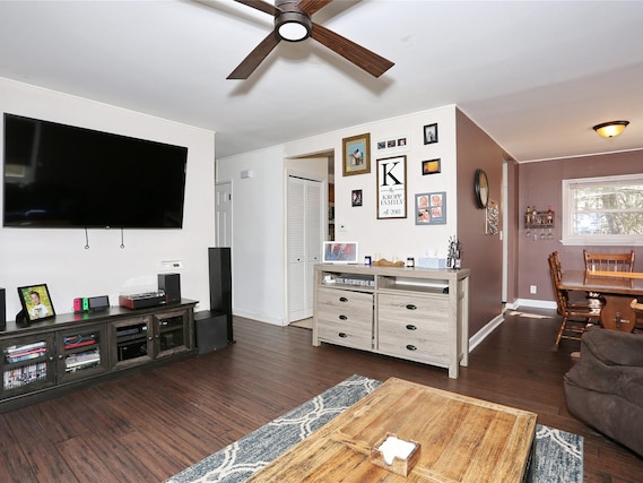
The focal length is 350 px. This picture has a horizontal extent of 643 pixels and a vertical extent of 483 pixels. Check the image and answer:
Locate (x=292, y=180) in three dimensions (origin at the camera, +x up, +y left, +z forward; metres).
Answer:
(0.86, 0.41, 4.87)

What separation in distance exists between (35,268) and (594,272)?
19.3 feet

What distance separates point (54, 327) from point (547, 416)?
3.63 meters

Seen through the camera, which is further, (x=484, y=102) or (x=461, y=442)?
(x=484, y=102)

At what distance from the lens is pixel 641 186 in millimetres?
5150

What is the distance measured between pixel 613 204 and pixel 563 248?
0.95 metres

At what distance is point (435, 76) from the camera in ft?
9.06

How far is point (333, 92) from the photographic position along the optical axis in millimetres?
3042

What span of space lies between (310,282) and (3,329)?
3.44m

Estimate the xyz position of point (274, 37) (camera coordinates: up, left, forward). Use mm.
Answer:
(1033, 240, 1759)

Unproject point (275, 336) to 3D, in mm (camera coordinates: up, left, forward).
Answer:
(-1170, 570, 4277)

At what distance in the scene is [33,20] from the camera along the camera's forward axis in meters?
2.05

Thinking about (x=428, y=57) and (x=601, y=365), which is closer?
(x=601, y=365)

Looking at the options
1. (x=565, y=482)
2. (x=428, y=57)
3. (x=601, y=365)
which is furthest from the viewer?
(x=428, y=57)

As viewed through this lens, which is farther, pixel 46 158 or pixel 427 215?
pixel 427 215

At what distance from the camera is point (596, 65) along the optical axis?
2.58 meters

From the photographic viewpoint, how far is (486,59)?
8.21ft

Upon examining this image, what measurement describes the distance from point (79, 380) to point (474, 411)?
9.59 ft

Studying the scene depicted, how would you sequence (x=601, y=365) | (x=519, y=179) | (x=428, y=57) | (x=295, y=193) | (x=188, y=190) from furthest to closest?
(x=519, y=179)
(x=295, y=193)
(x=188, y=190)
(x=428, y=57)
(x=601, y=365)

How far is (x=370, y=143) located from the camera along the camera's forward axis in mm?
3954

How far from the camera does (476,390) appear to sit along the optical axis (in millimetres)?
2740

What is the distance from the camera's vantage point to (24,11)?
6.45 feet

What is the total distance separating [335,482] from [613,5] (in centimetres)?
272
